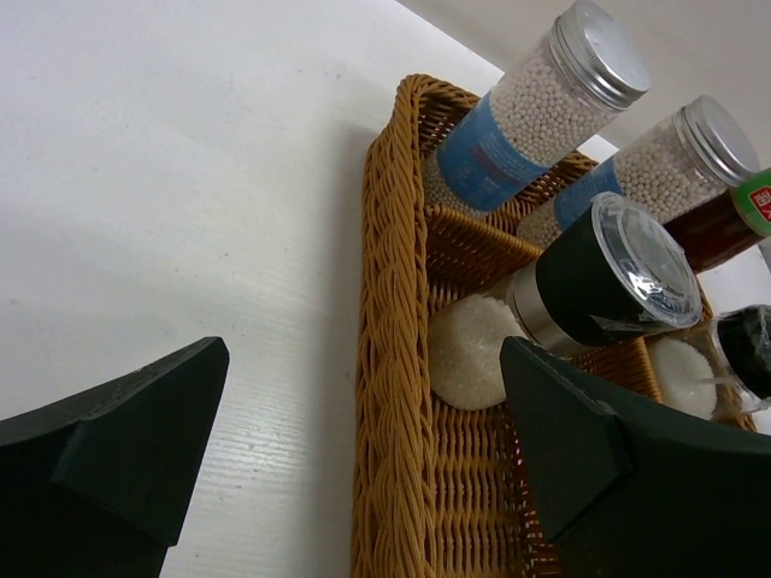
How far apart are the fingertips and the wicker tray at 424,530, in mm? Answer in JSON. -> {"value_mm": 76}
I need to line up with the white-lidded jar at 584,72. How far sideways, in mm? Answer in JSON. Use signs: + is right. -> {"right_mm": 105}
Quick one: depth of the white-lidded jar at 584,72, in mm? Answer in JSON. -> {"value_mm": 223}
